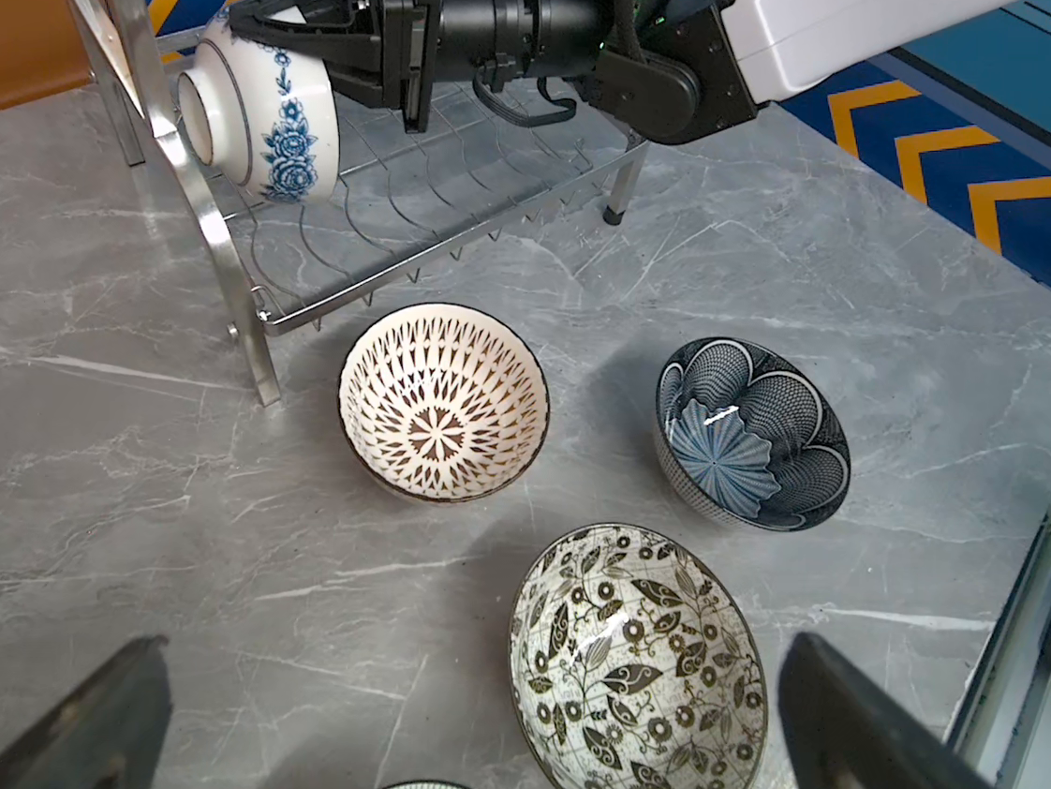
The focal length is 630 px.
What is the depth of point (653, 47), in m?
0.317
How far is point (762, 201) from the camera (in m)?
0.573
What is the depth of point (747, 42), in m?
0.293
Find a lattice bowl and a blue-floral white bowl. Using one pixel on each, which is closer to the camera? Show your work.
Lattice bowl: at (442, 397), depth: about 38.5 cm
Blue-floral white bowl: at (274, 129), depth: about 32.9 cm
Compare the depths: 32.9 < 38.5
Closer: blue-floral white bowl
